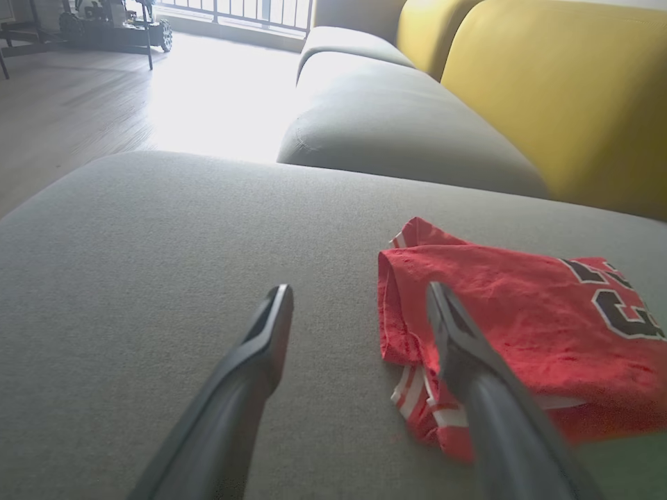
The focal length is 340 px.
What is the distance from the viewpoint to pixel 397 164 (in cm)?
65.6

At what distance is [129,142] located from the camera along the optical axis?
133.5cm

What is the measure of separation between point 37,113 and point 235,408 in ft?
6.264

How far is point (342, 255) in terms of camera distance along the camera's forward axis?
1.021 ft

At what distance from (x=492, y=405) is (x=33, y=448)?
8.90 inches

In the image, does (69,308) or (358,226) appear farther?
(358,226)

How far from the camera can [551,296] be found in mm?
240

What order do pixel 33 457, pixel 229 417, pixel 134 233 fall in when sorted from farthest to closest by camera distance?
pixel 134 233 → pixel 33 457 → pixel 229 417

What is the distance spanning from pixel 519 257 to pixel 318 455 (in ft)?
0.679

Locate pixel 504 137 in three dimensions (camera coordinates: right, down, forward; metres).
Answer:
(0.442, -0.292, 0.847)

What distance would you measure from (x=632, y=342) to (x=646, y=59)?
63.6 centimetres

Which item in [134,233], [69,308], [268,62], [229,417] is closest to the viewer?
[229,417]

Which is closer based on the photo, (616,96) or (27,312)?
(27,312)

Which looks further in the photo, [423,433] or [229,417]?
[423,433]

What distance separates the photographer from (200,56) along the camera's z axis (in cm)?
254.8

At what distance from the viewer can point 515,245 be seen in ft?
1.174

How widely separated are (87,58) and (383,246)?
2678 mm

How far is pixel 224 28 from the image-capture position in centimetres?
324.1

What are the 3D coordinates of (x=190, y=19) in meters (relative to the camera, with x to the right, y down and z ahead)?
(-1.364, -2.197, 3.205)

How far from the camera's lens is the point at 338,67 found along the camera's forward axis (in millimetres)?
1093

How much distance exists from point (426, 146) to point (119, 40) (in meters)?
2.651

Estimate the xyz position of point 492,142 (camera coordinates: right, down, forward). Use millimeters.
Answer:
(377, -256, 774)

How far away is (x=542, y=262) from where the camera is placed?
0.863ft
